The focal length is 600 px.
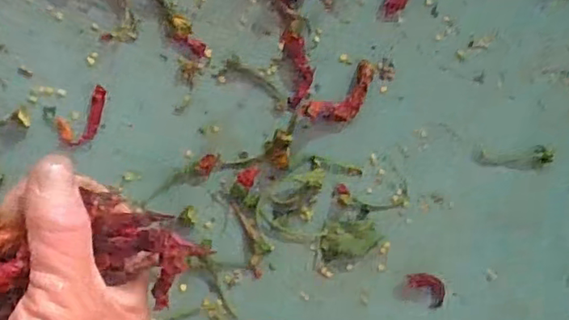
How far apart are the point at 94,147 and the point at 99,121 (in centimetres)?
1.4

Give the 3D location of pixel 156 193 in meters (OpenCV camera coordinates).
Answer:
(-0.070, 0.018, 0.329)

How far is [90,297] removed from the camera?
0.678 feet

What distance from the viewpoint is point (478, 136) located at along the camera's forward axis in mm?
355

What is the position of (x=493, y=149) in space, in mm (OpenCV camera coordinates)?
(123, -6, 354)

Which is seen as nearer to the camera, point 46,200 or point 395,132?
point 46,200

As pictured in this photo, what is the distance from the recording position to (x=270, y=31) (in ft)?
1.135

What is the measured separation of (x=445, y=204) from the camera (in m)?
0.348

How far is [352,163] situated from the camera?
34.5 centimetres

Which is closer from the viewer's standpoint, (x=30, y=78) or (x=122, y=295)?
(x=122, y=295)

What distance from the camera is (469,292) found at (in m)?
0.346

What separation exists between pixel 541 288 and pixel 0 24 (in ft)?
1.117

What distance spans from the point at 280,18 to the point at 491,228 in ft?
0.569

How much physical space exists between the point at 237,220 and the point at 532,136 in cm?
18.1

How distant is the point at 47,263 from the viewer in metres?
0.203

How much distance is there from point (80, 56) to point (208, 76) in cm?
7.0

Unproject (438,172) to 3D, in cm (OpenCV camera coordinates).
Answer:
(8.9, 0.7, 34.9)

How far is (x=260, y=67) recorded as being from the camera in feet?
1.120

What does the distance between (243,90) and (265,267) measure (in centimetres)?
10.0

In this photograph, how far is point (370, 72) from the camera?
347 millimetres
